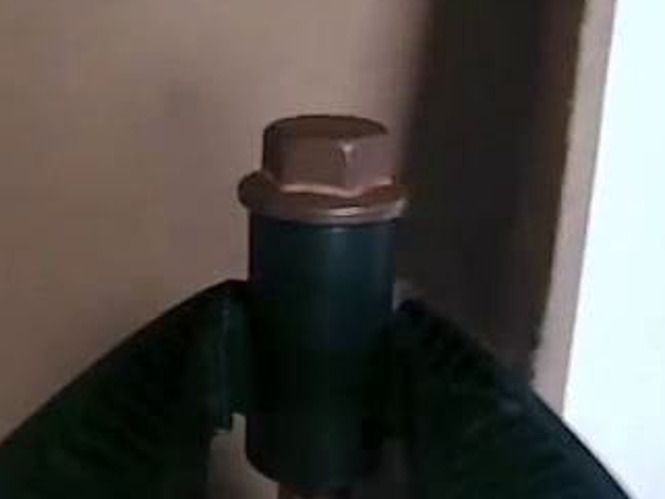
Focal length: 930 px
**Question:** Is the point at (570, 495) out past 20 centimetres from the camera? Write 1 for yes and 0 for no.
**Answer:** 0

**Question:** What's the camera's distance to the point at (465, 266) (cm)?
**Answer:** 17.8 centimetres

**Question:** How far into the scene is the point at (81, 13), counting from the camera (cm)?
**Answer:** 20.0 centimetres

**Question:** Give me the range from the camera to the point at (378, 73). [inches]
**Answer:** 7.4 inches

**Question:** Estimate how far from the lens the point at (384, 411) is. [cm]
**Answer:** 13.3 centimetres

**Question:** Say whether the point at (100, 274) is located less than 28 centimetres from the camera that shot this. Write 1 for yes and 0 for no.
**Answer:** 1

